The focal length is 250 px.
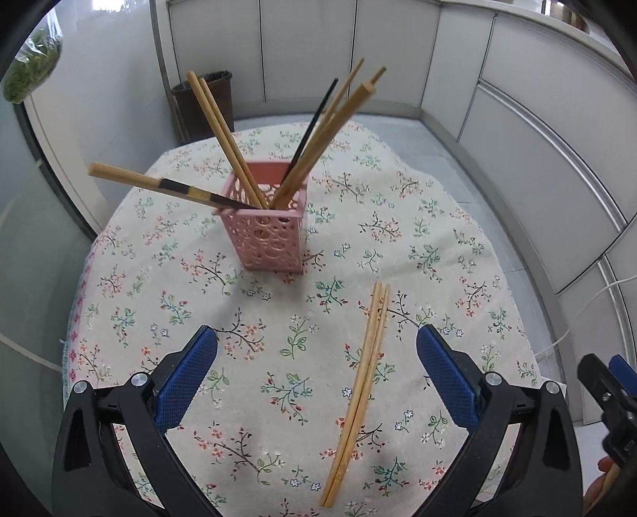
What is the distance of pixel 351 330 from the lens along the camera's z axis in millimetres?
239

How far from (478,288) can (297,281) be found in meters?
0.231

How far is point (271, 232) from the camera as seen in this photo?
0.216 m

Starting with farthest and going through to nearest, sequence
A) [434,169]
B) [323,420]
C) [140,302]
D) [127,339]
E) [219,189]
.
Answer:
[434,169] > [219,189] > [140,302] > [127,339] > [323,420]

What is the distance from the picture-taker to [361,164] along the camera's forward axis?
0.377 metres

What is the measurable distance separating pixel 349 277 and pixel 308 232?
8.2cm

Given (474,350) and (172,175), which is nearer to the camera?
(474,350)

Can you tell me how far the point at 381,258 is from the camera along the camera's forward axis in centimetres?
28.5

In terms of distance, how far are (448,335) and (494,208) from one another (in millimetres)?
784

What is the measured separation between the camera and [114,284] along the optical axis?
0.255 metres

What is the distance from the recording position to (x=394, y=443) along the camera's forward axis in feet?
0.569

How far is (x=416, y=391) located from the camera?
20.3 cm

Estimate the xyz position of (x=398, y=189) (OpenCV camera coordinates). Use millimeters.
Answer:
(125, -111, 360)

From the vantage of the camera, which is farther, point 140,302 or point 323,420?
point 140,302

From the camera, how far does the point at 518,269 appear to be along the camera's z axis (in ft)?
2.003

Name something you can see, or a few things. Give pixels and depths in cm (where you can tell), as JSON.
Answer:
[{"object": "dark waste bin", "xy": [194, 118], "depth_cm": 77.1}, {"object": "pink perforated holder", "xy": [268, 227], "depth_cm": 20.9}, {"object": "dark band", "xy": [175, 187]}]

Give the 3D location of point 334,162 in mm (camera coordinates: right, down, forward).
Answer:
(26, -161, 383)

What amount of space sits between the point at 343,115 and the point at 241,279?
21.0 centimetres
